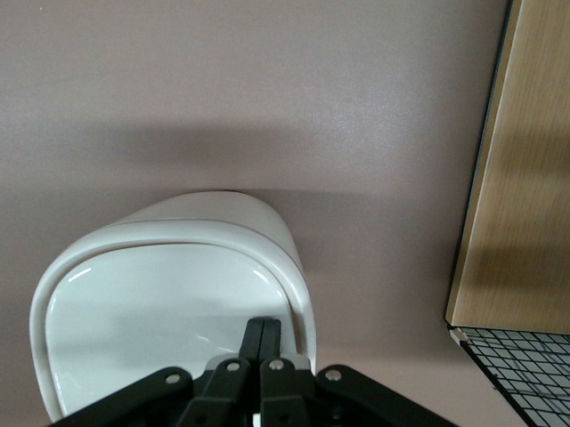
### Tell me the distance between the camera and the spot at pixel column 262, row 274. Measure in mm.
150 mm.

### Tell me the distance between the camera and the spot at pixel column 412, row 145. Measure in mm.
273 mm.

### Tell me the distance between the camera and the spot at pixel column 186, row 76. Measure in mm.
261 mm.

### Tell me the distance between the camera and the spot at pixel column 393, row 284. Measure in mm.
299 mm.

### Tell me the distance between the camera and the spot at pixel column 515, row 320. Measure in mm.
289 mm.

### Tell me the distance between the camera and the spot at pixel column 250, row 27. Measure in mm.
254 mm.

